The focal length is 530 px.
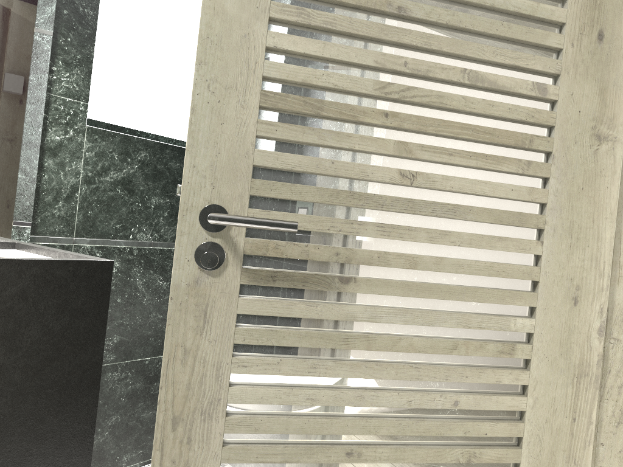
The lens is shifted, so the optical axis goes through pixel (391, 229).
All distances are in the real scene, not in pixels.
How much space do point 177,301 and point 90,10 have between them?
1.66 metres

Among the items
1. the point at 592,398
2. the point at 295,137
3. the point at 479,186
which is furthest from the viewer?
the point at 592,398

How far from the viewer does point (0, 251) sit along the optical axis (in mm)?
1856

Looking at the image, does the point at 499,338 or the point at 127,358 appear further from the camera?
the point at 127,358

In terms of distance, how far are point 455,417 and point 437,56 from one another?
0.89m

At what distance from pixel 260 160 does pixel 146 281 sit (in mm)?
1606

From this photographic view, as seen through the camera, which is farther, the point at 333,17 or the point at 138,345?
the point at 138,345

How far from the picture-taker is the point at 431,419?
1290 mm

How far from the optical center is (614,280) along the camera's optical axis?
55.6 inches

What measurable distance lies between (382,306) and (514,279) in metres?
0.35

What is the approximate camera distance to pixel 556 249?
4.42 ft

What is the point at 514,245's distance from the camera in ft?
4.33

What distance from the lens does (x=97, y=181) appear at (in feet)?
7.36

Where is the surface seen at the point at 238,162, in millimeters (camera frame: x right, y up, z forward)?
(-333, 147, 1158)

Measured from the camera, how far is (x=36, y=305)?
152 cm

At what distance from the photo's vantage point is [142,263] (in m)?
2.45

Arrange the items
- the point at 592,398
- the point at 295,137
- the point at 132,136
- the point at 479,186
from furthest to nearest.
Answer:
the point at 132,136, the point at 592,398, the point at 479,186, the point at 295,137

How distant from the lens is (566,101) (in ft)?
4.42

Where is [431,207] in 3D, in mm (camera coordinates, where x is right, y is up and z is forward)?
(95, 52, 1266)

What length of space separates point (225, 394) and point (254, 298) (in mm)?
217

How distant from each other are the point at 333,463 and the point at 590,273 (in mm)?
792

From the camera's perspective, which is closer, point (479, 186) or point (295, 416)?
point (295, 416)

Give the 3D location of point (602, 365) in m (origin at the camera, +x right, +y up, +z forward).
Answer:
(0.56, -0.36, 1.41)
